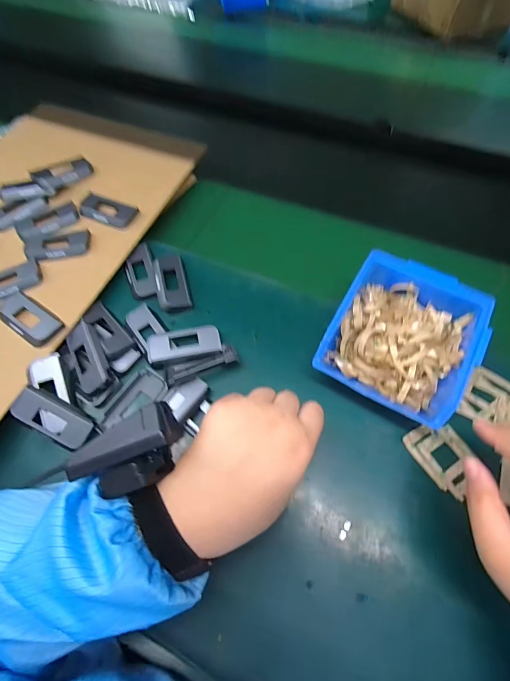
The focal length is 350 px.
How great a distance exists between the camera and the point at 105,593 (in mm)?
184

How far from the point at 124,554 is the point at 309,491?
170mm

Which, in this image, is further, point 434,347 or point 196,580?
point 434,347

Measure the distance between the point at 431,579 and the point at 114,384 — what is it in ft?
1.09

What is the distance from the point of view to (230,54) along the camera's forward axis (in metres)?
0.82

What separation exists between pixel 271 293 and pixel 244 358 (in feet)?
0.27

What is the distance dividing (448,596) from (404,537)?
4.9cm

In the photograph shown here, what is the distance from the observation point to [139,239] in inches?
16.70

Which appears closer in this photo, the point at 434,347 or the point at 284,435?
the point at 284,435

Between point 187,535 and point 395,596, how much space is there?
0.19 meters

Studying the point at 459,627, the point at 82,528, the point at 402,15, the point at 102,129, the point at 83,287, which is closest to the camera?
the point at 82,528

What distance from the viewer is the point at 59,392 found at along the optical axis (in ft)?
1.10

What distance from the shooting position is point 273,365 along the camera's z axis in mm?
367

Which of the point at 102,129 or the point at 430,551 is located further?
the point at 102,129

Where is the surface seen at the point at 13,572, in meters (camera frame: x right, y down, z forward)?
(-0.142, 0.137, 0.205)

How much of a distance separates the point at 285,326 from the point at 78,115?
468mm

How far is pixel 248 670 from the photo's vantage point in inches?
10.05

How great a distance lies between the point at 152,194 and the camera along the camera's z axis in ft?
1.45

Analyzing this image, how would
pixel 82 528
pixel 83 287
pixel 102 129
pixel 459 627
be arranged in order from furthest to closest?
pixel 102 129, pixel 83 287, pixel 459 627, pixel 82 528

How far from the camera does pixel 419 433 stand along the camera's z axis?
327mm

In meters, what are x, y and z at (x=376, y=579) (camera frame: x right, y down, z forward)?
(0.099, 0.194, 0.283)

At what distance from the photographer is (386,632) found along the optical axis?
267 mm

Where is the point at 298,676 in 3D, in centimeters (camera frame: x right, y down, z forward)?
(3.1, 24.4, 25.2)
